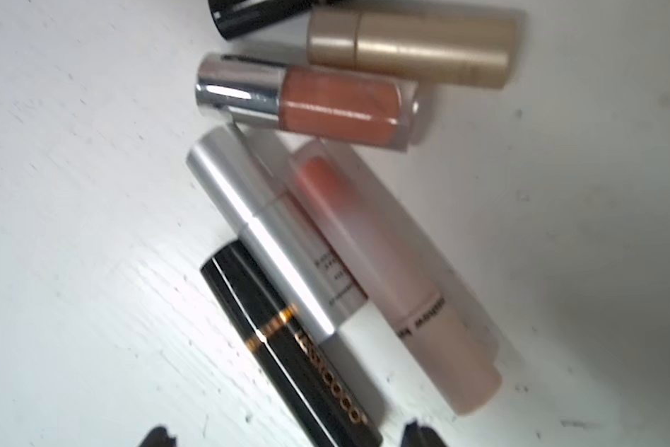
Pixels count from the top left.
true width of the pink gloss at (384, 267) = 1.9 cm
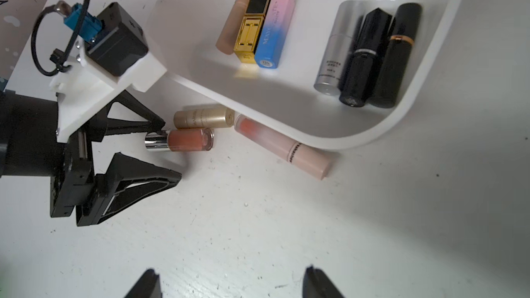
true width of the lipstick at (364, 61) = 2.3 cm
